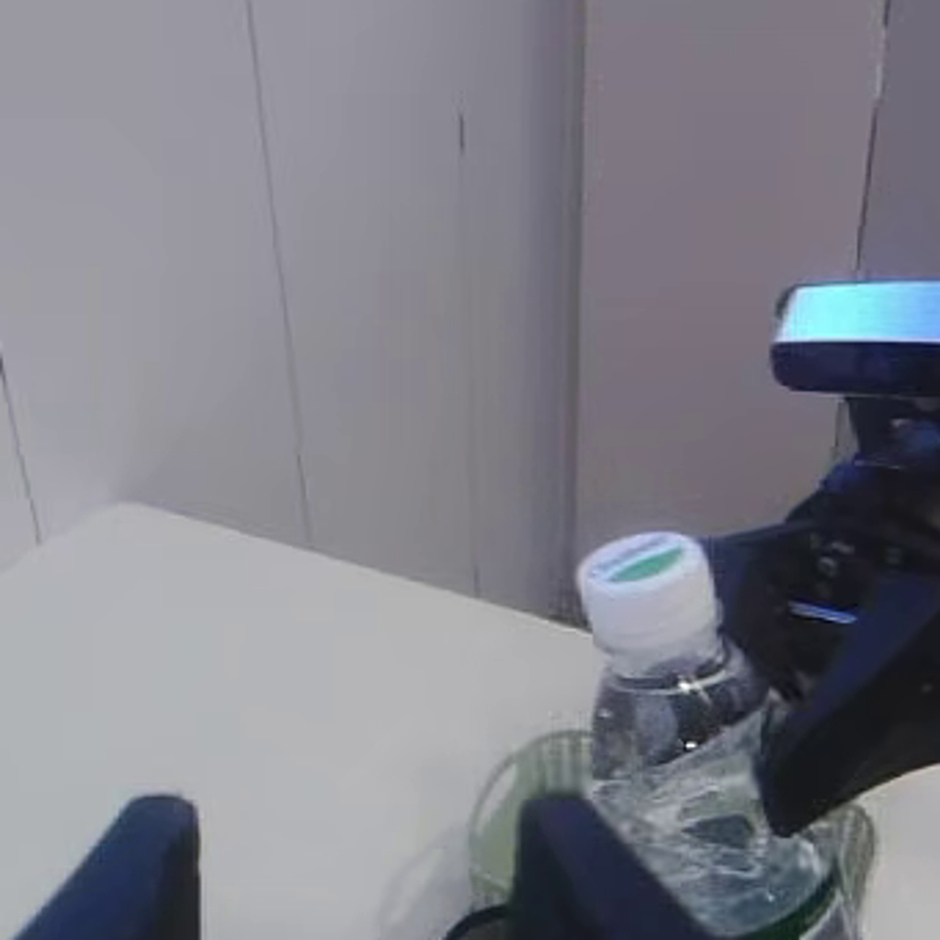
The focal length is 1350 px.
What distance is the bottle seen at x=701, y=775 from the robot's fingertips? Answer in a sentence.
=> Distance is 10.4 inches.
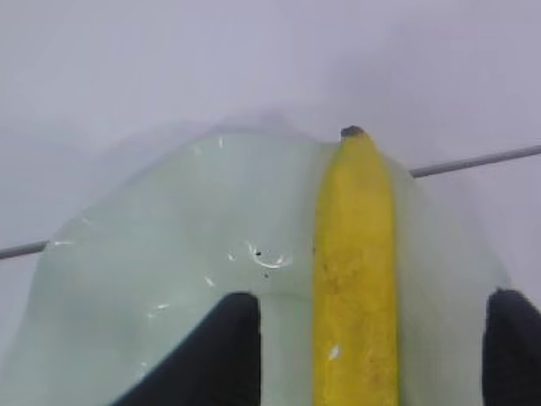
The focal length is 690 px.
What distance is the banana from the robot's fingertips? Answer in a sentence.
=> Distance is 7.2 inches.
